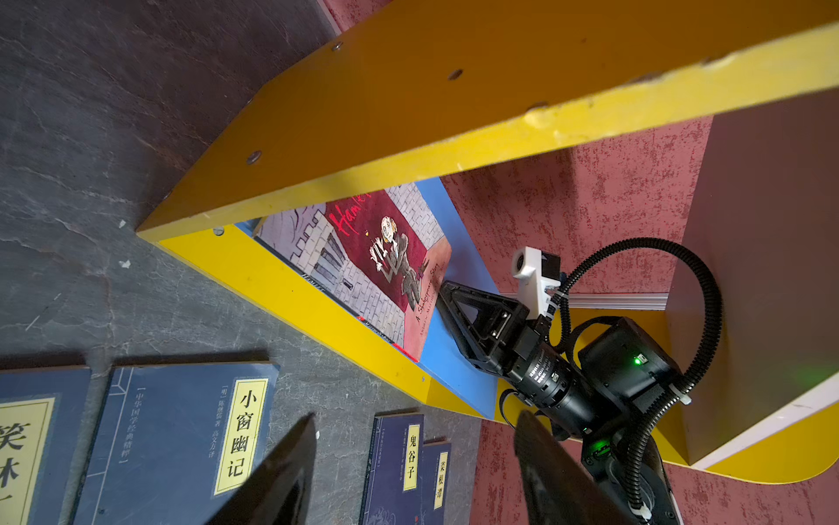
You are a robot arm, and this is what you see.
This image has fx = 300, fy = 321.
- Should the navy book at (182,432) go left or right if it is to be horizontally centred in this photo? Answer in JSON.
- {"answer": "right"}
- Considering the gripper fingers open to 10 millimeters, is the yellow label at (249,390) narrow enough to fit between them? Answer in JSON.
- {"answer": false}
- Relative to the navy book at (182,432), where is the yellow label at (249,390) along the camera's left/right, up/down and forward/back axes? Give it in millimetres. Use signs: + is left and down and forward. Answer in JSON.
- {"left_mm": -32, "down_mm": -15, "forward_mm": 44}
